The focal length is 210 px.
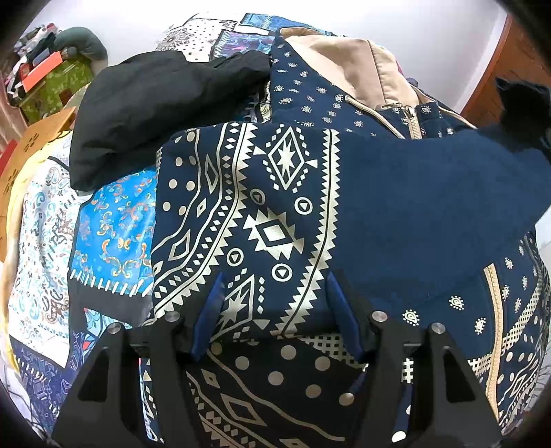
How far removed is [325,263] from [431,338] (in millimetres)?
73

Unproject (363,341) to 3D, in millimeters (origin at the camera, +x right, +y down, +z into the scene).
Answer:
(32, 44, 64)

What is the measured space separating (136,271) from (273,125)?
6.78 inches

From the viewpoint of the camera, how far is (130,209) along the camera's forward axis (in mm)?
183

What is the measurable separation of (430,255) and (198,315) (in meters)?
0.136

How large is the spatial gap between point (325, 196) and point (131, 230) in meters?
0.179

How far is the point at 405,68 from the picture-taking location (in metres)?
1.070

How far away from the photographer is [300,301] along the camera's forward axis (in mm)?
106

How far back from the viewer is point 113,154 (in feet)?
0.572

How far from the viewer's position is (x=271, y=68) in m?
0.199

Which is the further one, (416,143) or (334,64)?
(334,64)

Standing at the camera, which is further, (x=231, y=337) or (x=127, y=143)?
(x=127, y=143)

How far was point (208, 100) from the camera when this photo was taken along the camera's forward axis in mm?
169

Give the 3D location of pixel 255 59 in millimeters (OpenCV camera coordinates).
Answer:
(-23, -180, 182)

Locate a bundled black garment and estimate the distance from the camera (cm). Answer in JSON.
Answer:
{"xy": [144, 114], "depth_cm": 15.8}

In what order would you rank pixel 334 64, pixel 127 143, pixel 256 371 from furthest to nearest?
pixel 334 64 > pixel 127 143 > pixel 256 371

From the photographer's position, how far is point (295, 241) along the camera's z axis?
0.126 metres

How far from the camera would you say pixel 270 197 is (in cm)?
13.1
